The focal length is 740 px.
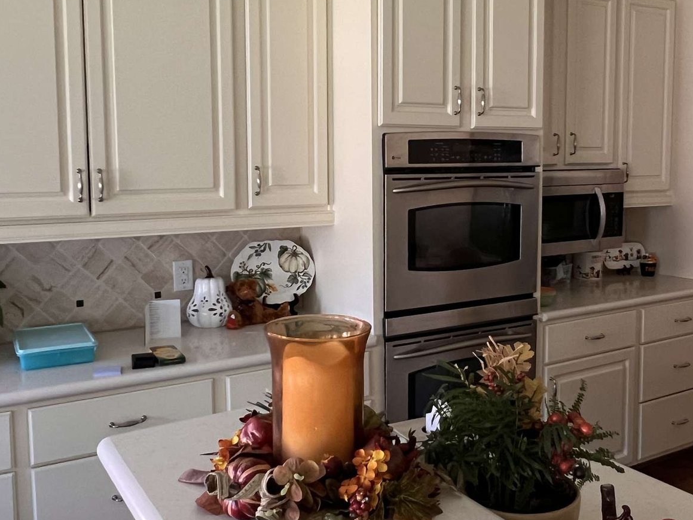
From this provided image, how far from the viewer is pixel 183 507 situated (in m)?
1.03

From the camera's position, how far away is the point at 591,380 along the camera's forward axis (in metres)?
3.13

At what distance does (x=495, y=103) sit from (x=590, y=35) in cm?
86

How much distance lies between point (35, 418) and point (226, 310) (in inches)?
32.8

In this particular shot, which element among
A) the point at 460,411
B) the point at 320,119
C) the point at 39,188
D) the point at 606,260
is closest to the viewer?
the point at 460,411

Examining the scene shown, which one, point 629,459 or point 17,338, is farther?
point 629,459

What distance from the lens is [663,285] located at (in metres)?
3.53

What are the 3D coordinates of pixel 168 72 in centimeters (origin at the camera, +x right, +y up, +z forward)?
(-57, 61, 239)

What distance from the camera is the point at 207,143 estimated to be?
2483 millimetres

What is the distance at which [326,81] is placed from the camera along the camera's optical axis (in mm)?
2670

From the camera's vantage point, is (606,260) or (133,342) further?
(606,260)

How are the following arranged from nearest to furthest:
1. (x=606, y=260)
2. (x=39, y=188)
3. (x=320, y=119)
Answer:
(x=39, y=188), (x=320, y=119), (x=606, y=260)

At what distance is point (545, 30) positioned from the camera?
3029 millimetres

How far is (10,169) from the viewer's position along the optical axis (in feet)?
7.22

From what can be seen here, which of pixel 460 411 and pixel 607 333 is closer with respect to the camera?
pixel 460 411

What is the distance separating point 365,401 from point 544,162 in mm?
1373

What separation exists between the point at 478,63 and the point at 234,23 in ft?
2.89

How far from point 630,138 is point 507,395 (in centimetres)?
279

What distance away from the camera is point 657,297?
3.28 meters

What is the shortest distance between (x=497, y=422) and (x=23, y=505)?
1659 millimetres

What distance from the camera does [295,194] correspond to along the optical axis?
2.66 metres

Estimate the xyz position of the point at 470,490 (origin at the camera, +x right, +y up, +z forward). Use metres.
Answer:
(0.18, -0.34, 1.08)

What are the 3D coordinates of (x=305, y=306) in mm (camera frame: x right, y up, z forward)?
(-165, -187, 3004)
